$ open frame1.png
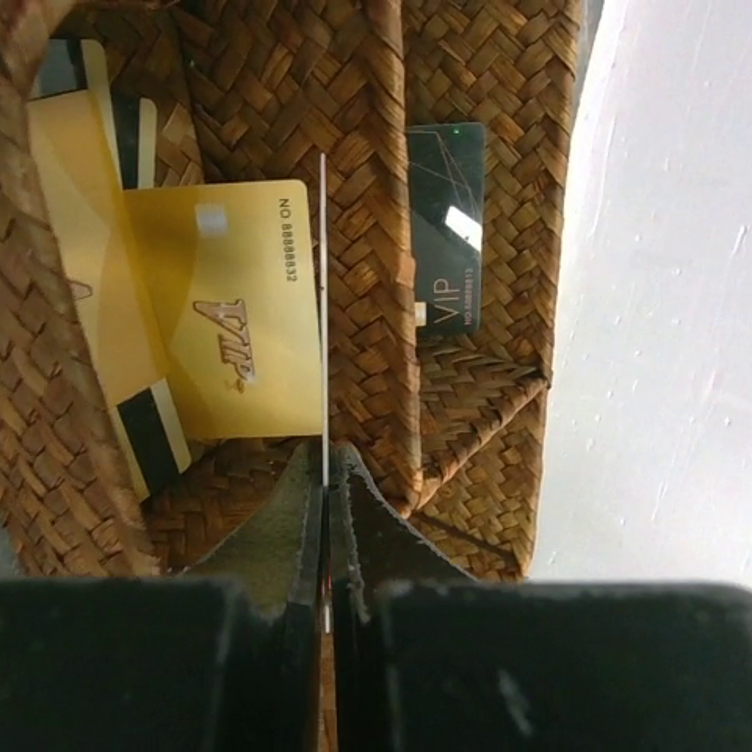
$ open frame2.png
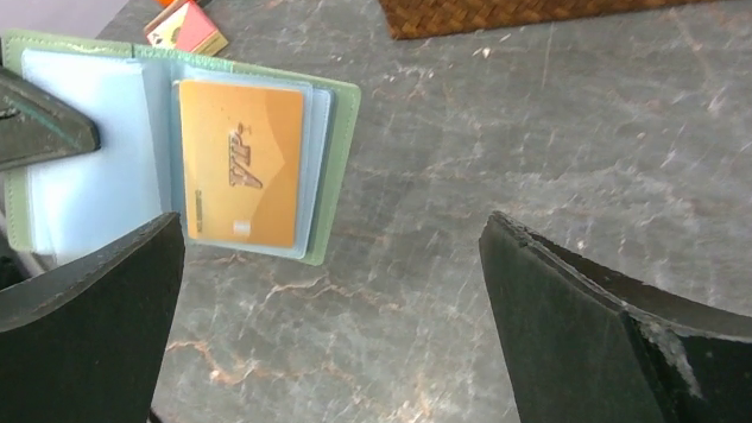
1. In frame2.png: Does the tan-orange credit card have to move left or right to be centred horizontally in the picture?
right
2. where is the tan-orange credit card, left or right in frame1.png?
left
